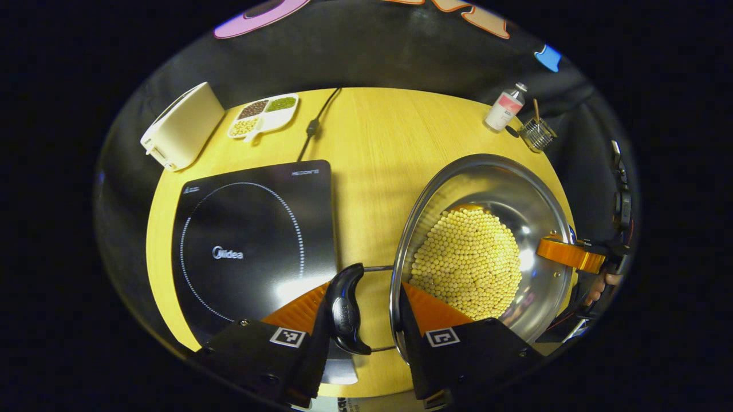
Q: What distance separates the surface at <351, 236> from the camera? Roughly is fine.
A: ~9 in
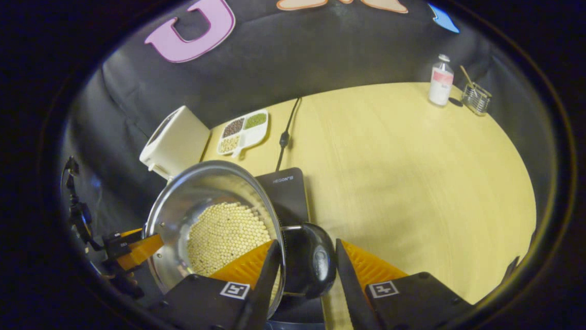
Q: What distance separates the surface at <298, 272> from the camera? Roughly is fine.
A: ~6 in
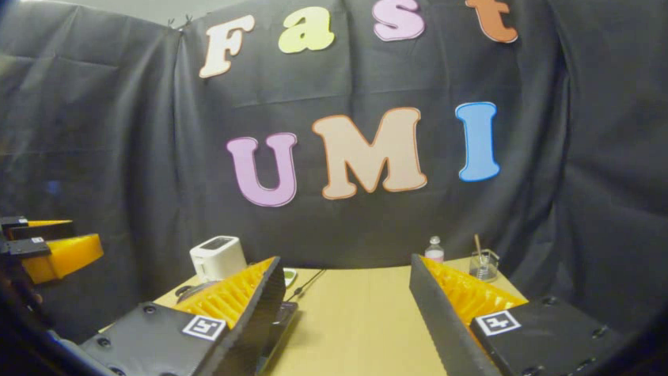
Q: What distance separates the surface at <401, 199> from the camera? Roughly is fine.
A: ~34 in
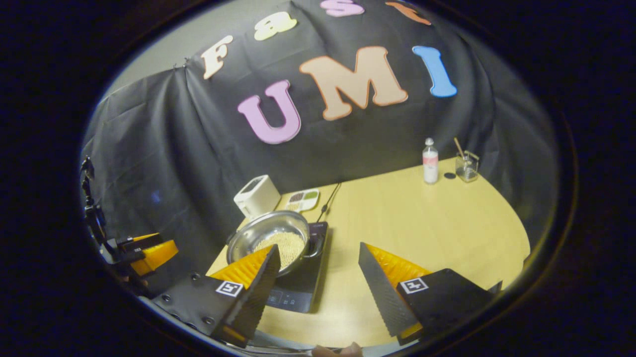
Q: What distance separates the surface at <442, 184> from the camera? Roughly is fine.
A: ~20 in
